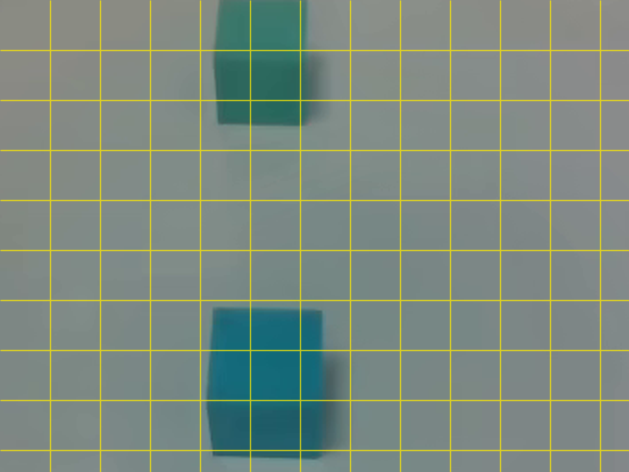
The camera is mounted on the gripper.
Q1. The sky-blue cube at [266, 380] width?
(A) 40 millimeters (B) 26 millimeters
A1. A

